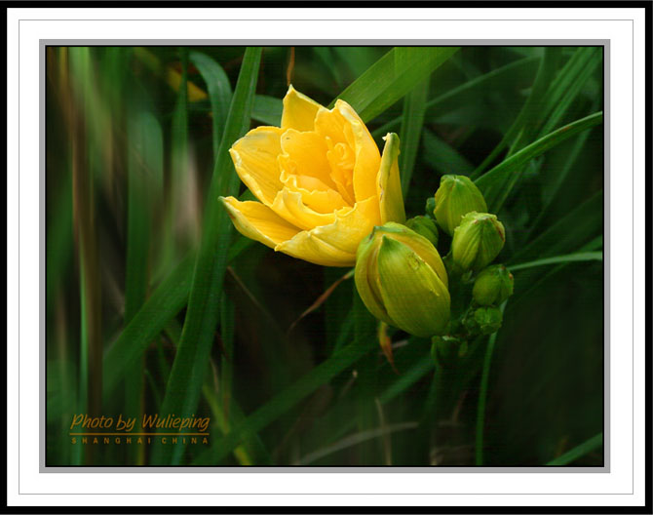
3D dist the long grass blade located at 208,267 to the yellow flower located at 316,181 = 7.7 centimetres
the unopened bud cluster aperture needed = 7.0 centimetres
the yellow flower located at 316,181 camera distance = 42.3 centimetres
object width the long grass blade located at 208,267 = 1.4 centimetres
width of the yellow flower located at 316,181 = 7.0 centimetres
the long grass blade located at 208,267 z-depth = 46.6 centimetres
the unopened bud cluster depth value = 40.8 centimetres
